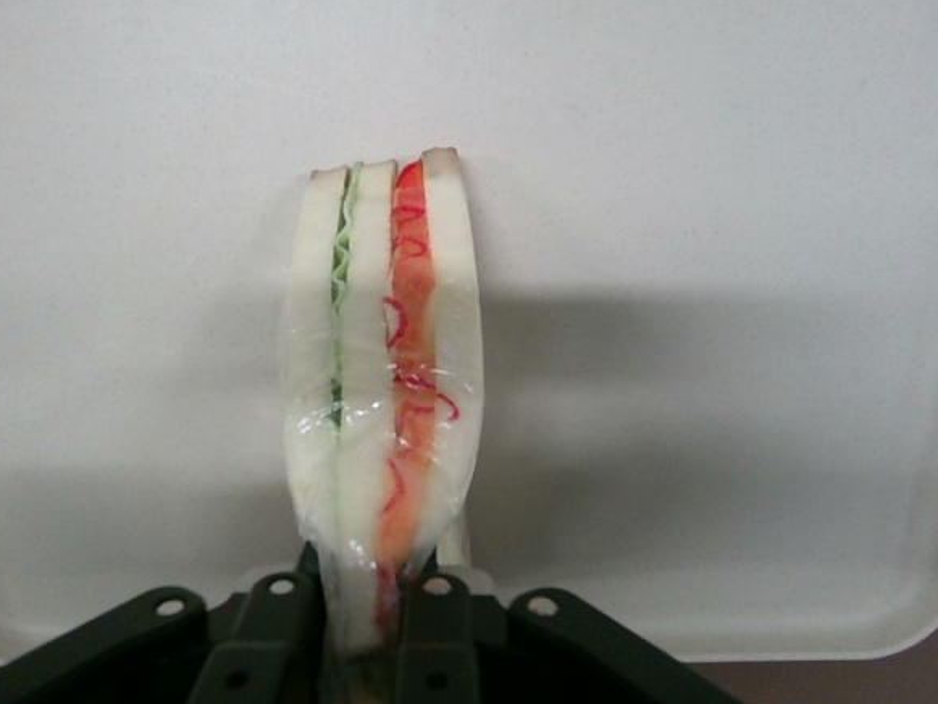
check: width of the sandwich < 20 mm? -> No
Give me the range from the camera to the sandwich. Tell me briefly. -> Relative to the camera, the sandwich sits at a depth of 144 mm.
